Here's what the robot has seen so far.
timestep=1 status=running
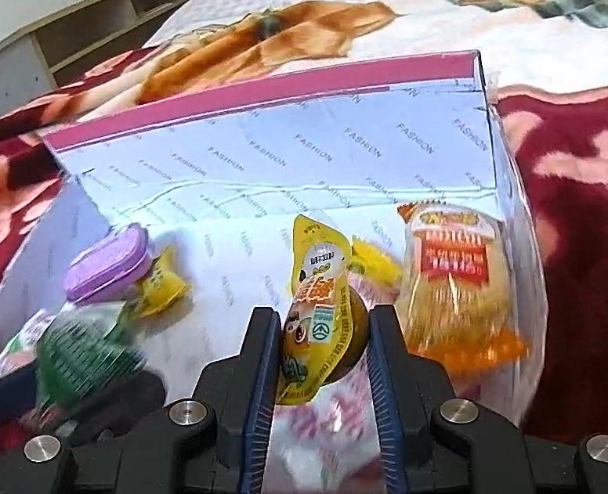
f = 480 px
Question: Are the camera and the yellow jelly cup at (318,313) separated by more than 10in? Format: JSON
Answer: {"result": false}

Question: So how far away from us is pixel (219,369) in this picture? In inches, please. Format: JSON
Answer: {"result_in": 3.8}

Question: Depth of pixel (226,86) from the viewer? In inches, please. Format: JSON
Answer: {"result_in": 9.1}

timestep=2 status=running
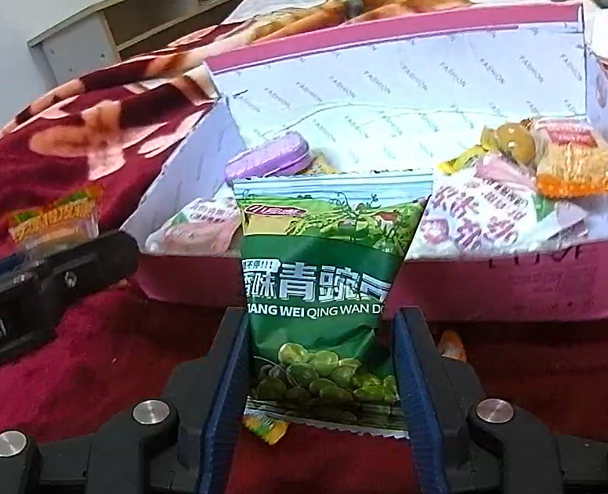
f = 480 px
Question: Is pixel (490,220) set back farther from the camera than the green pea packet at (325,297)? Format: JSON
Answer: {"result": true}

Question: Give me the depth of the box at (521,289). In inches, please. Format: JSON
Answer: {"result_in": 7.2}

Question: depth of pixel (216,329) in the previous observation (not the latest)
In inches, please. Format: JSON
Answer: {"result_in": 9.4}

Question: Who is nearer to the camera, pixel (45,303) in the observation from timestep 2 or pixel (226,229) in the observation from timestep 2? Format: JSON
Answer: {"result": "pixel (45,303) in the observation from timestep 2"}

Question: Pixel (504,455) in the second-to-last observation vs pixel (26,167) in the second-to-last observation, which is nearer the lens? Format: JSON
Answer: {"result": "pixel (504,455) in the second-to-last observation"}

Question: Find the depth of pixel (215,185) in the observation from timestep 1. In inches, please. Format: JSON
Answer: {"result_in": 11.3}

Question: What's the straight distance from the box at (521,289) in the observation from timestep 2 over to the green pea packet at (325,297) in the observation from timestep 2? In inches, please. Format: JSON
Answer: {"result_in": 4.3}

